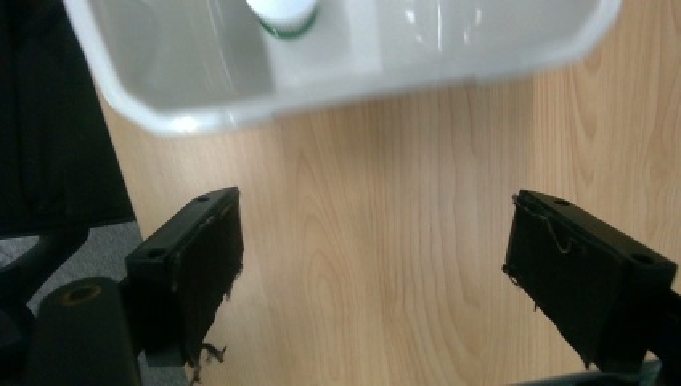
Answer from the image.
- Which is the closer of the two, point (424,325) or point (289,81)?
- point (289,81)
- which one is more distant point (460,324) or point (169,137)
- point (460,324)
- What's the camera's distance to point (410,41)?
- 238 mm
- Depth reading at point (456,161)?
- 265 mm
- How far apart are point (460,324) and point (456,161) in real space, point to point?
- 145 mm
